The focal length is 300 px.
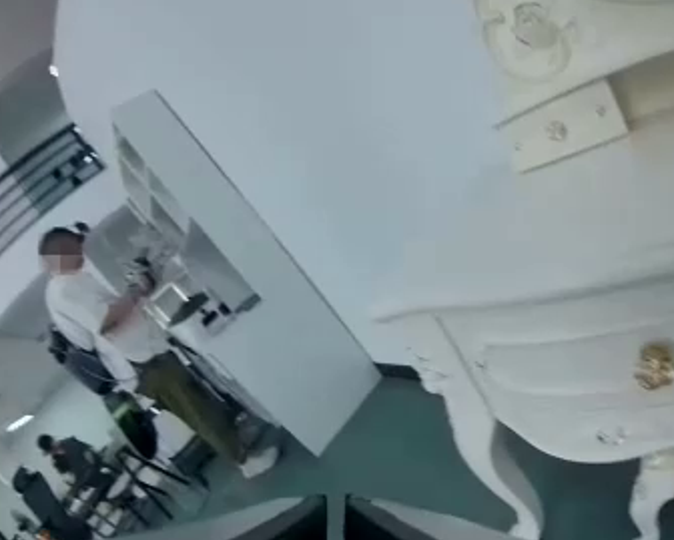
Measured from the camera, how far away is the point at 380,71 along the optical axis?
65.2cm

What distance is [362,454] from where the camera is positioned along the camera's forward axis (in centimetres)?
116.2

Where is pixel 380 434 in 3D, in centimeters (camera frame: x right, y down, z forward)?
(19.8, 73.3, 121.1)

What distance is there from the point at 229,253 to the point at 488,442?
50.02 inches

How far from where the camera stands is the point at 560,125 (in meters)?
0.338

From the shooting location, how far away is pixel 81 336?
1157mm

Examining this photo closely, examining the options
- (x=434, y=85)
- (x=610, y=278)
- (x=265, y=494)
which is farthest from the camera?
(x=265, y=494)

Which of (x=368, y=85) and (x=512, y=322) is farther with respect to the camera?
(x=368, y=85)

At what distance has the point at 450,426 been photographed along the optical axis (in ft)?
3.331

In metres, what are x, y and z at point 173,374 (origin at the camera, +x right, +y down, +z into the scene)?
(-0.853, 0.507, 1.379)

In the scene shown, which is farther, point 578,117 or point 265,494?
point 265,494

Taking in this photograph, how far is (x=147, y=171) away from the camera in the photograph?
4.465 feet

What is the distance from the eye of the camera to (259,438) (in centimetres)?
187.9

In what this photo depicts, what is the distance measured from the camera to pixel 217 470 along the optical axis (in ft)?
6.059

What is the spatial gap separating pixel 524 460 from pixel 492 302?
799 mm

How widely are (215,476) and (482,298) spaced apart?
2364 mm

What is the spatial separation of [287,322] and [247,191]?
640 mm
